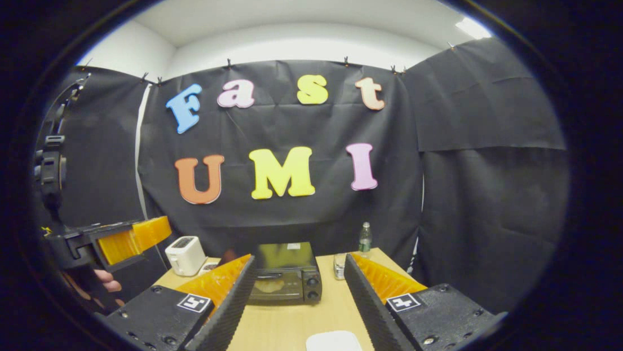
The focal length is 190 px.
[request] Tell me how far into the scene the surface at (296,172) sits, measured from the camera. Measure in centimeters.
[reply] roughly 102.6 cm
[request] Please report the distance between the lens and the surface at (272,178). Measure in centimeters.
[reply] roughly 99.9 cm
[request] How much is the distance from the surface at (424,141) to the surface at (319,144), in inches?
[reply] roughly 29.7 in
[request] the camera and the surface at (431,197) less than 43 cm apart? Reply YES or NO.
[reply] NO
